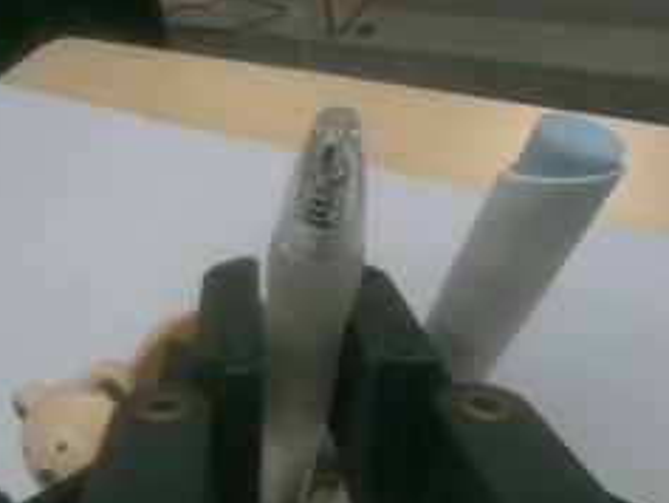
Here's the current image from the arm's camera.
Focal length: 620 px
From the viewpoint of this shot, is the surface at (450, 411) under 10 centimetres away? yes
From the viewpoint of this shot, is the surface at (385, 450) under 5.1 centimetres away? no
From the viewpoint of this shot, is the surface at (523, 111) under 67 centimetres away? yes
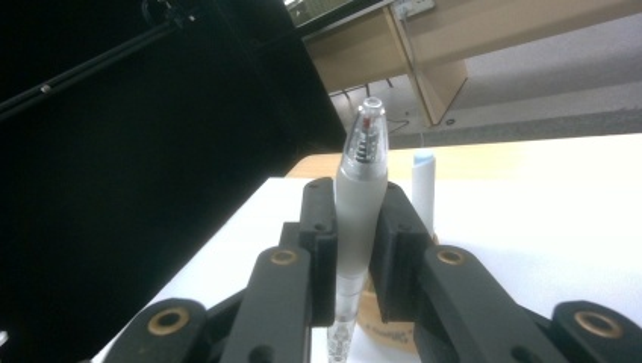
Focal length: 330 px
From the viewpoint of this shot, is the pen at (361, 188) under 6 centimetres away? no
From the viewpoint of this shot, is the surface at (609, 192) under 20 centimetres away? no
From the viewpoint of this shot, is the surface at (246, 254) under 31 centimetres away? no
